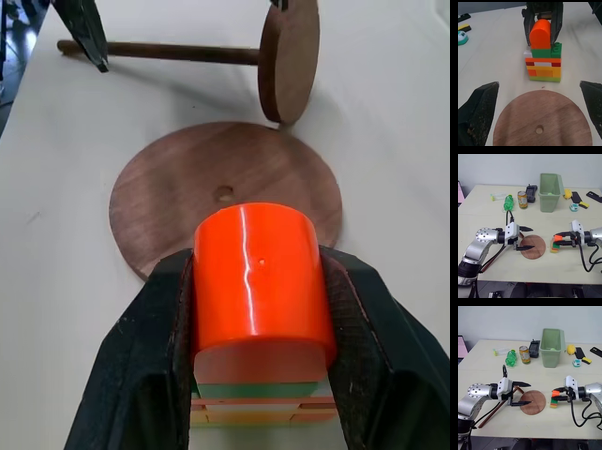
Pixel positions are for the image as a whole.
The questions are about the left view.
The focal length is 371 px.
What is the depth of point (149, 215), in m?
0.21
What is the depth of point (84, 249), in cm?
21.5
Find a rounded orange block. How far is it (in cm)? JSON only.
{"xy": [262, 282], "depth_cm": 7.7}
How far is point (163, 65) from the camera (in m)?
0.33
